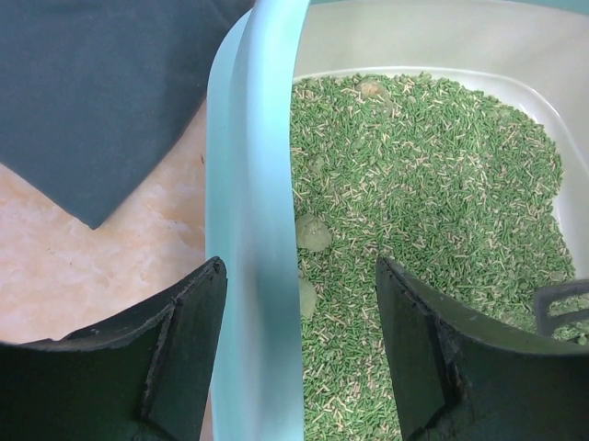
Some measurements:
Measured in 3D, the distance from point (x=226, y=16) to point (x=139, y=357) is 27.1 cm.
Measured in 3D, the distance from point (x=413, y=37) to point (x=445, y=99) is 6.6 cm.
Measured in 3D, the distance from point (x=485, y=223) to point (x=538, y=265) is 6.6 cm.
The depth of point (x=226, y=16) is 27.0 cm.
